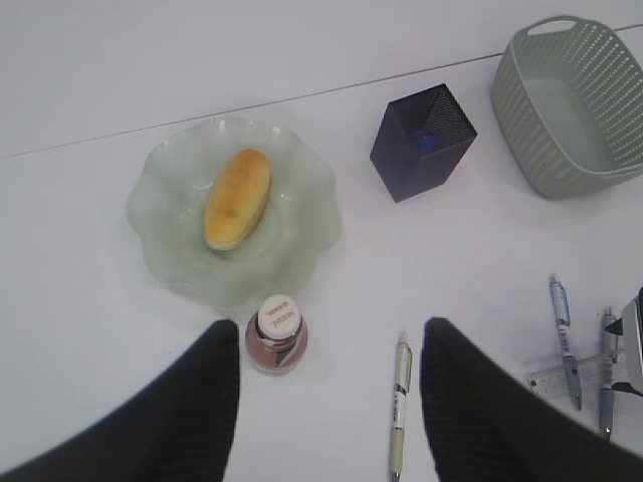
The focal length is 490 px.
the spot at [198, 155] camera depth: 55.6 cm.
the spot at [421, 95]-the spot at [251, 322] closer to camera: The spot at [251, 322].
point-to-point distance the spot at [421, 95]–the spot at [251, 322]: 29.8 cm.
the spot at [503, 113] distance from lens: 62.4 cm.
real distance the spot at [545, 245] to the spot at [52, 237]: 55.9 cm.
